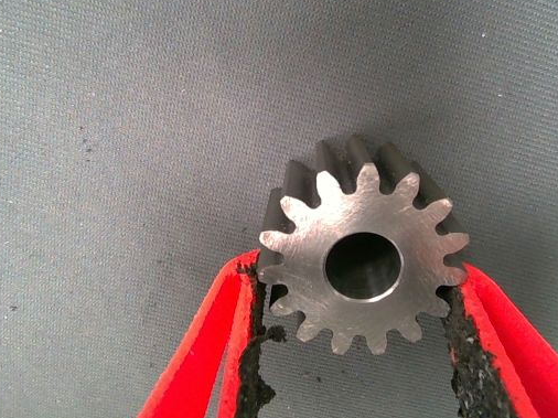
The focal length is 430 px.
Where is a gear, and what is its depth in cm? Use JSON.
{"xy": [371, 279], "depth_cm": 8.8}
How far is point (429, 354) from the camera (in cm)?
12.4
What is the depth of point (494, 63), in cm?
10.2
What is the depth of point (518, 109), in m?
0.10
